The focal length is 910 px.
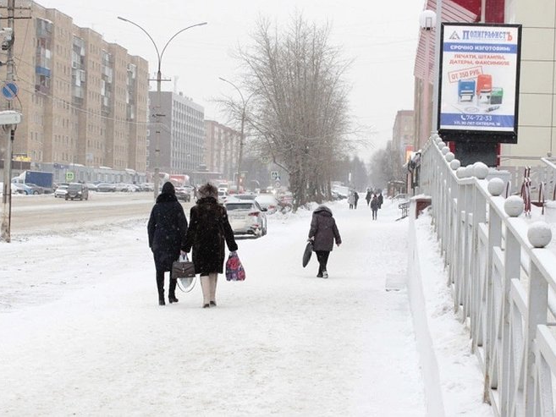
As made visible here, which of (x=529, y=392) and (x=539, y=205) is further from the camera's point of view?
(x=539, y=205)

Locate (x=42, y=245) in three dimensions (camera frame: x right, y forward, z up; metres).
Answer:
(-6.20, 24.21, -0.98)

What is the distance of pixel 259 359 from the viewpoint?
7.91 meters

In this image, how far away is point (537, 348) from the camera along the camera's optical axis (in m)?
3.15

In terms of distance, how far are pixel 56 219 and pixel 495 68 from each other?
76.1 ft

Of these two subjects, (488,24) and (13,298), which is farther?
(488,24)

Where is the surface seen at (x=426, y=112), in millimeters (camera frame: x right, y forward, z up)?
(4563, 27808, 2974)

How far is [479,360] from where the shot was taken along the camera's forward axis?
5.16 metres

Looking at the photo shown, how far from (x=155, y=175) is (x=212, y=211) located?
85.2 feet

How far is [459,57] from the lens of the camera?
68.6 ft

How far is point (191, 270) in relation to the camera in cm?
1137

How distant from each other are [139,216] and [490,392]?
41.0 metres

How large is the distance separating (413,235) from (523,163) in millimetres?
22693

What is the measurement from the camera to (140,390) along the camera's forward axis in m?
6.70

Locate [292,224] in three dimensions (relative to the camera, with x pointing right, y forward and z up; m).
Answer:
(0.67, 42.32, -0.75)

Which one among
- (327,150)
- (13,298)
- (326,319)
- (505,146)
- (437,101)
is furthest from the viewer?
(327,150)

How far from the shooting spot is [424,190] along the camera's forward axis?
1633 cm

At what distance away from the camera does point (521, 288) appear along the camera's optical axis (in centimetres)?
366

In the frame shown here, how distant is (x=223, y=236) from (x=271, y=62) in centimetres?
4383

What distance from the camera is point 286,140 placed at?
179 ft

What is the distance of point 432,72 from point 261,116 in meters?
13.2

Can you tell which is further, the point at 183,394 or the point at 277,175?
the point at 277,175

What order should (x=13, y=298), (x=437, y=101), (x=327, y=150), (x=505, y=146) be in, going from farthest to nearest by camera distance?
(x=327, y=150), (x=505, y=146), (x=437, y=101), (x=13, y=298)
